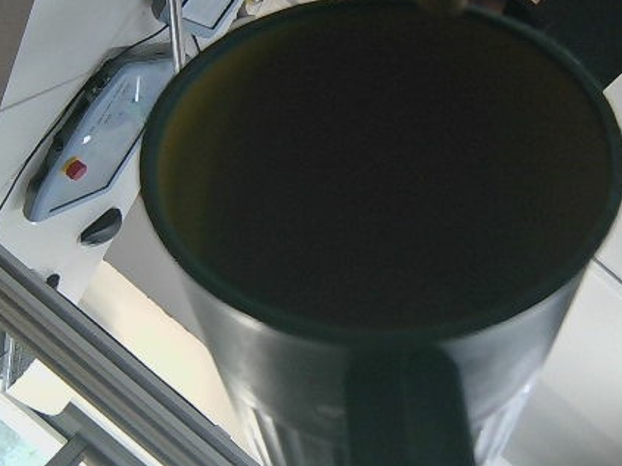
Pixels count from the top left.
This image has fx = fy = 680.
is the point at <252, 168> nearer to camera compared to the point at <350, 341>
no
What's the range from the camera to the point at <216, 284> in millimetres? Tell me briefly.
Close to 107 millimeters.
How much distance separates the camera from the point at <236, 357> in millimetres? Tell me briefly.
Around 118 millimeters.
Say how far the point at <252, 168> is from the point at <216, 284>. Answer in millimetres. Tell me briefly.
They're about 46 millimeters apart.
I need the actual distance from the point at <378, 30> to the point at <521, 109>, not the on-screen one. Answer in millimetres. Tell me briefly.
Somewhere around 33 millimeters.
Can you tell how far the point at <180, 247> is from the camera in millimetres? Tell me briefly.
Its depth is about 120 millimeters.
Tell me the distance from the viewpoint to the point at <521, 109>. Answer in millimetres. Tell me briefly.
The depth is 133 millimeters.
